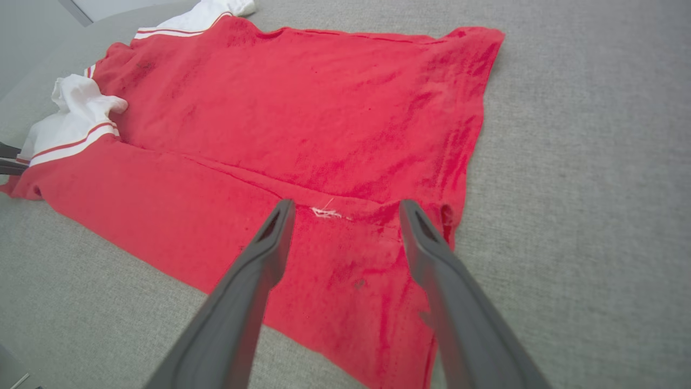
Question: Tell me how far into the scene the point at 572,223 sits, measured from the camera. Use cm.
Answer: Approximately 13.5 cm

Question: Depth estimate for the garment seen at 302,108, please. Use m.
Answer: Approximately 0.206 m

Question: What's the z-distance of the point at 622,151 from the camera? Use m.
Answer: Approximately 0.146 m

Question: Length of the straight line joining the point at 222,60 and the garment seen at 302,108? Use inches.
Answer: Approximately 5.2 in

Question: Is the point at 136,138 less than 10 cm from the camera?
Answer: No

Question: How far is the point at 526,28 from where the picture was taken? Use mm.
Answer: Approximately 209 mm

